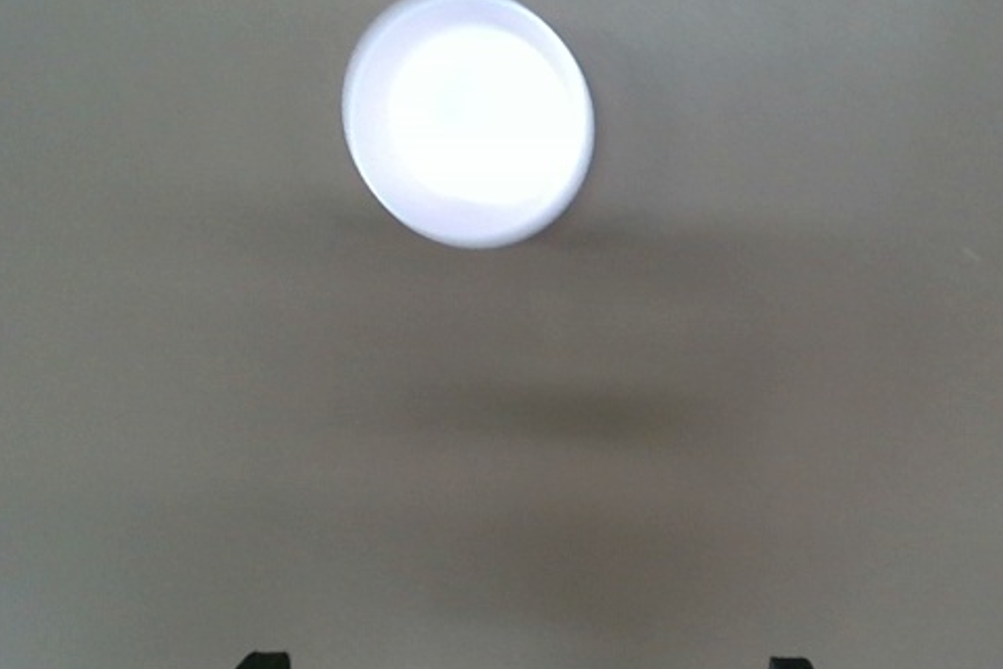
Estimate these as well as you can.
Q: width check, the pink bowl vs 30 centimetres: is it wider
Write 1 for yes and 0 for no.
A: 0
